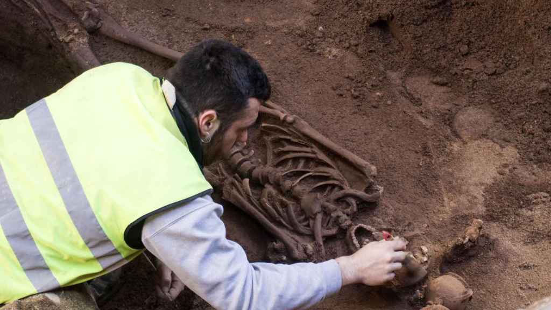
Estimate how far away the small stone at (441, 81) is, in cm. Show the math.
Edges: (430, 80), (449, 82)
True size ≈ 12.5 cm
Size in pixels = √((449 − 430)² + (82 − 80)²) = 19 px
Focal length ≈ 540 px
Depth = focal length × true size ÷ size in pixels = 540 × 12.5 ÷ 19 = 355.3 cm
